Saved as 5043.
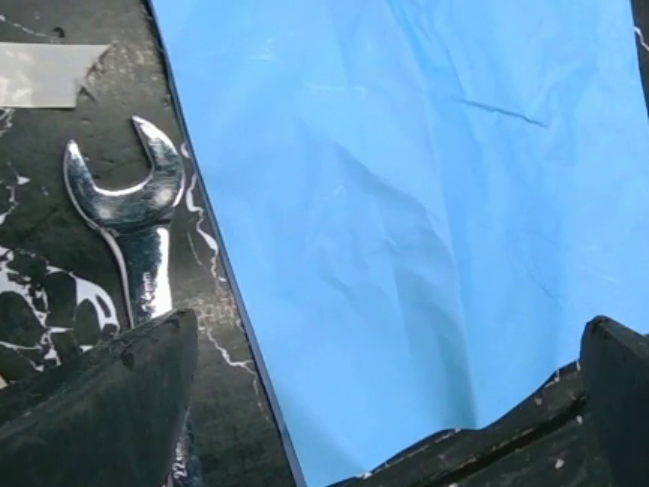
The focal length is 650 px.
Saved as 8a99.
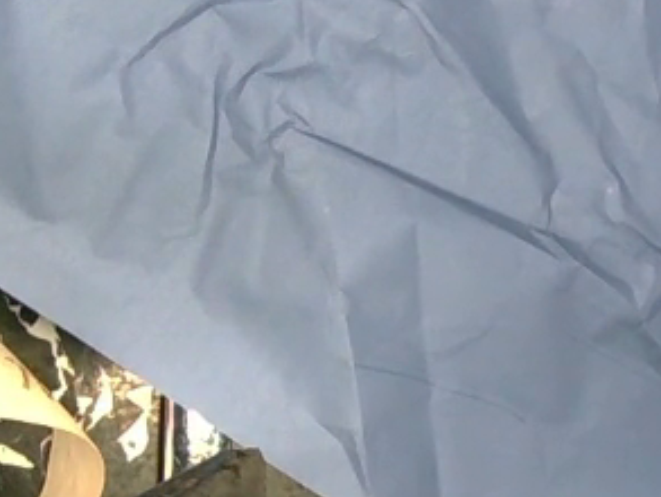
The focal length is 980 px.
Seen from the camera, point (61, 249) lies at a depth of 28.2 cm.
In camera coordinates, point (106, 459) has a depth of 29.3 cm.
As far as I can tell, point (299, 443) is 29.8 cm from the camera.
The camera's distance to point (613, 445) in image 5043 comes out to 12.1 cm.
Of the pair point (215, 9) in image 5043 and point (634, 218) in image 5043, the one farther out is point (634, 218) in image 5043.
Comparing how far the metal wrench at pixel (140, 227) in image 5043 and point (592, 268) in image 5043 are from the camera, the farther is point (592, 268) in image 5043.
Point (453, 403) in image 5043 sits 34.5 cm from the camera.
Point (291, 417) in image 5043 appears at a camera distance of 32.3 cm.
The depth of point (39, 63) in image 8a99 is 28.0 cm.
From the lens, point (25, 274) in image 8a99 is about 27.6 cm away.
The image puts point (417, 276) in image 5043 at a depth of 33.0 cm.
